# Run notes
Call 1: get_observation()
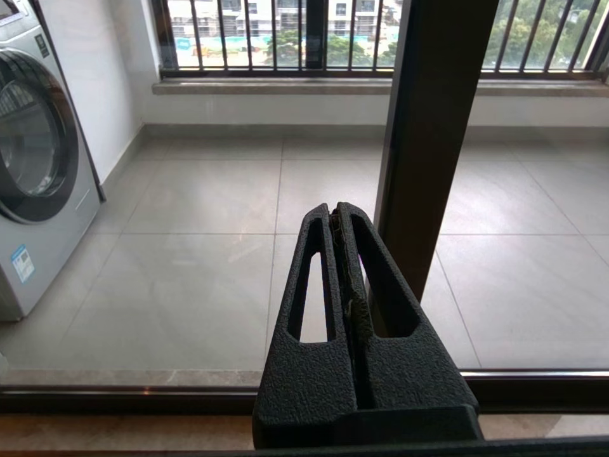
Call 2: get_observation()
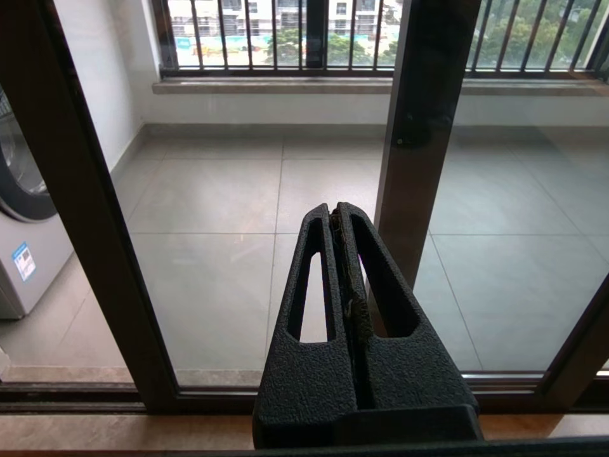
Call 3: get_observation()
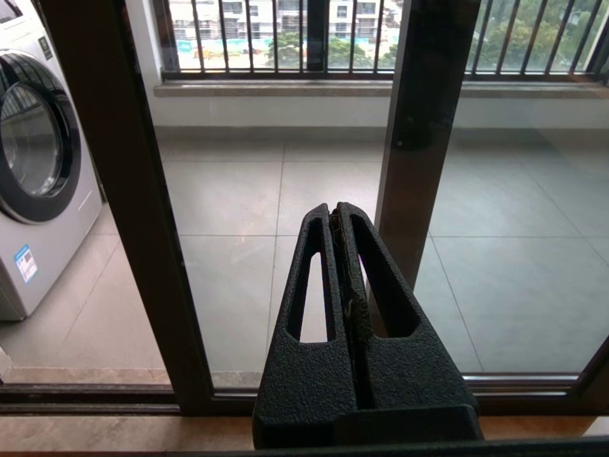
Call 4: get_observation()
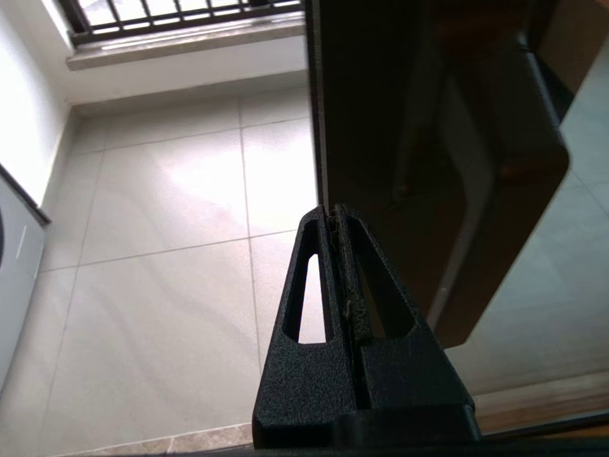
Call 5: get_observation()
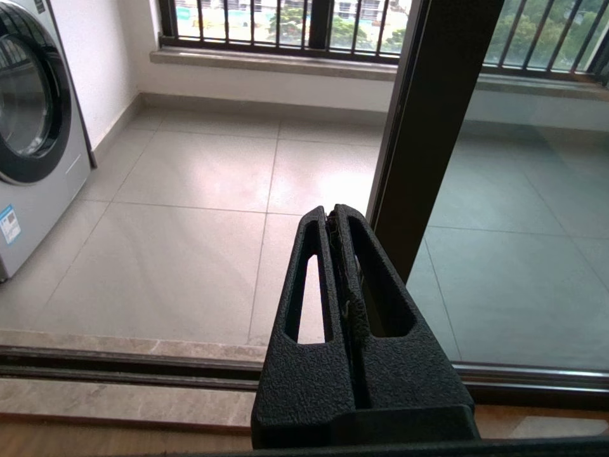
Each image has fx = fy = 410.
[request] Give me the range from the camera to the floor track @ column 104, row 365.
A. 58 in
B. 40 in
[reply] B
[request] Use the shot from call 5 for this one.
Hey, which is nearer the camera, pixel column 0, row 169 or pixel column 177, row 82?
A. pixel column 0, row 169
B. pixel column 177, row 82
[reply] A
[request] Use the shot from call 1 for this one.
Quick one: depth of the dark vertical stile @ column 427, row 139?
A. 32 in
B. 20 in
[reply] B
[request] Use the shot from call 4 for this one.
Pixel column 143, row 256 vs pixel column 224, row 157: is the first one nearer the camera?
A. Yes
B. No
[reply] A
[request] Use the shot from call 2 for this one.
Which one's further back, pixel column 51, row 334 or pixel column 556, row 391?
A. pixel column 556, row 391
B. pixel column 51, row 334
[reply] B
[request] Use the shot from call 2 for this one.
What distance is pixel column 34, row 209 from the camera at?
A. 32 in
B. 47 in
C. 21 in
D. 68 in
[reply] B
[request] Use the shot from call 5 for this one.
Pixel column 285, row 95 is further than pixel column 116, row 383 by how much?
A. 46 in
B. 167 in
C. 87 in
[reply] A
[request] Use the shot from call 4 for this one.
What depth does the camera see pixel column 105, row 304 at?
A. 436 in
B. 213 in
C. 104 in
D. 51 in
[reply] D
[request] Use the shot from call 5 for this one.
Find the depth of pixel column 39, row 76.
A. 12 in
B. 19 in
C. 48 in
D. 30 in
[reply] C
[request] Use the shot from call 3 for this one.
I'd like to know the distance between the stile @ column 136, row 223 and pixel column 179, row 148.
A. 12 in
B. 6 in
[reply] B
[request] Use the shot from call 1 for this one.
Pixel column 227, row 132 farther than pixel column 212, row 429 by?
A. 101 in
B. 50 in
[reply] B
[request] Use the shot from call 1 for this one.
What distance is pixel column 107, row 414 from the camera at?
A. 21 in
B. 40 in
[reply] B
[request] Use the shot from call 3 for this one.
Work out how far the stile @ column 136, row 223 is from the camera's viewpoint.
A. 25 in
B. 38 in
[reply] A
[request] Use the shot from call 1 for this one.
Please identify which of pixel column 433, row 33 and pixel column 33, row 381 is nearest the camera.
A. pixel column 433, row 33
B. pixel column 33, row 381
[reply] A
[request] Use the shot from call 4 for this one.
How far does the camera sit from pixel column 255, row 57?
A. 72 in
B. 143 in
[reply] A
